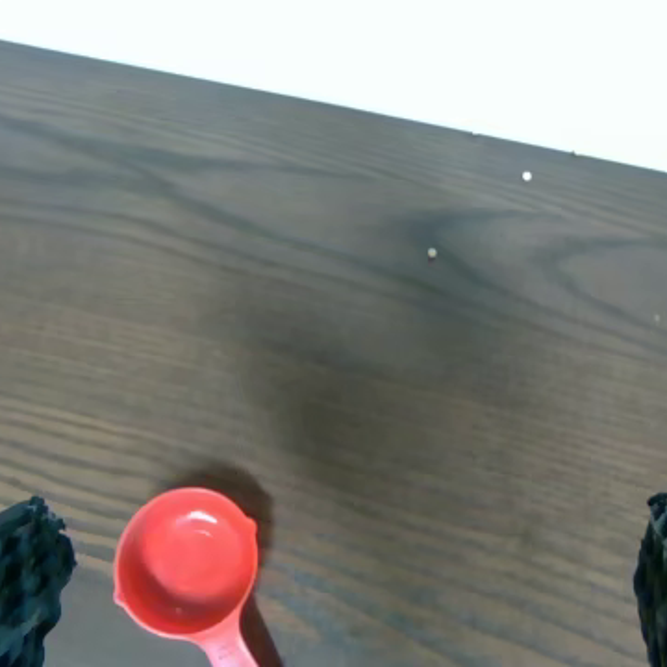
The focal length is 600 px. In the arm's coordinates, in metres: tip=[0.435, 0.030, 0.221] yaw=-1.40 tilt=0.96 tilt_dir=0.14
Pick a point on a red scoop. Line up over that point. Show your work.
Red scoop: at (188, 554)
Going straight down, the gripper lands at: (328, 625)
Error right in the picture ~ -0.070 m
Error up in the picture ~ 0.029 m
Picture right, in the arm's axes = (cos(yaw), sin(yaw)) = (cos(-1.40), sin(-1.40)) = (0.170, -0.985)
Picture up, in the arm's axes = (-sin(yaw), cos(yaw)) = (0.985, 0.170)
Move = error right * picture right + error up * picture up = -0.070 * (0.170, -0.985) + 0.029 * (0.985, 0.170) = (0.017, 0.074) m
Target = tip + move = (0.435, 0.030) + (0.017, 0.074) = (0.452, 0.104) m
Length of the move = sqrt(0.017**2 + 0.074**2) = 0.076 m
Already lined up (within 0.02 m)? 0.076 >= 0.02, so no
